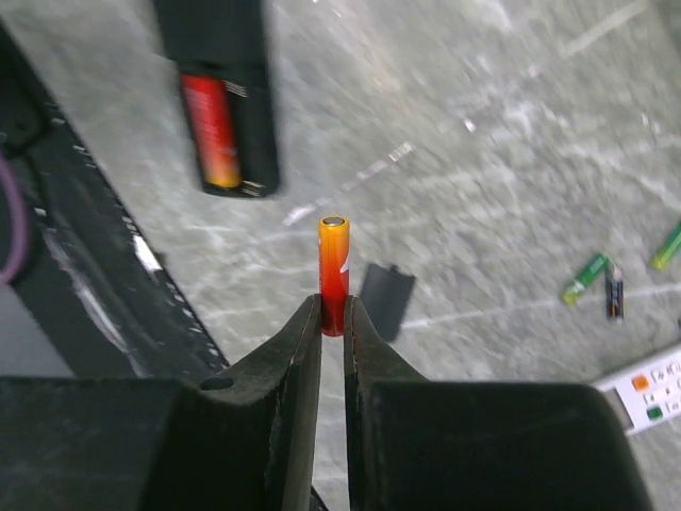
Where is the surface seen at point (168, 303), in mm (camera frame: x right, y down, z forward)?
(-145, 41, 336)

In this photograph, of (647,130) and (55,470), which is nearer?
(55,470)

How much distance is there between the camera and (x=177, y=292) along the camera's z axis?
1.097 feet

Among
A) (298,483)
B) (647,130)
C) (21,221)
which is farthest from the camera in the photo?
(21,221)

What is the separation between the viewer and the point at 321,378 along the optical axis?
0.349 feet

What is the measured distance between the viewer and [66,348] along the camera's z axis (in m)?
0.34

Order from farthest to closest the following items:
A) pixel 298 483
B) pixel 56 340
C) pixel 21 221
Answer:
pixel 56 340 > pixel 21 221 > pixel 298 483

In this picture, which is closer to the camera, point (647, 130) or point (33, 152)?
point (647, 130)

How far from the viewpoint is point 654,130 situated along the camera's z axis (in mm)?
291

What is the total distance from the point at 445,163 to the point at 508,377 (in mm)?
174

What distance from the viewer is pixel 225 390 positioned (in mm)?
63

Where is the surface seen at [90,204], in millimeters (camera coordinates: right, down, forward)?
(-202, -38, 327)

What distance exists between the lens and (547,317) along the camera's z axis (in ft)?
1.04

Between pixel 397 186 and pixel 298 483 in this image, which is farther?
pixel 397 186

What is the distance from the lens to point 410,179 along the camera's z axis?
0.31 meters

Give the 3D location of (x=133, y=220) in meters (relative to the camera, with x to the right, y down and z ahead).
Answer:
(-0.169, -0.025, 0.327)

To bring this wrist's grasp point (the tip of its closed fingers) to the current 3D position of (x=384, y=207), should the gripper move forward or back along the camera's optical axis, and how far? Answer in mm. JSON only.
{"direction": "forward", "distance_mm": 163}

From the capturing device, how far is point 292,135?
30.9cm

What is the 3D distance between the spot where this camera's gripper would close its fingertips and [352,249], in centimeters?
17.2

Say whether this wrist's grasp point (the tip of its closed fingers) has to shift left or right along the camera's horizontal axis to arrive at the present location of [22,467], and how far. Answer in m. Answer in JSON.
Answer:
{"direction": "left", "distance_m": 0.018}

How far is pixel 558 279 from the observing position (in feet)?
1.03

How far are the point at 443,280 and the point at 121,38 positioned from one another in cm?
29.9

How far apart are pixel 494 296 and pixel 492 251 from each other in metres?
0.04

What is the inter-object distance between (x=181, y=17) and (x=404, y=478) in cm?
14.5

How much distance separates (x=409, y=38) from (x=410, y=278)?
0.17m

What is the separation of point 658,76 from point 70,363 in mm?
498

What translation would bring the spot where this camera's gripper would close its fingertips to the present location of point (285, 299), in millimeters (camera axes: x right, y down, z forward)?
(-44, 18, 180)
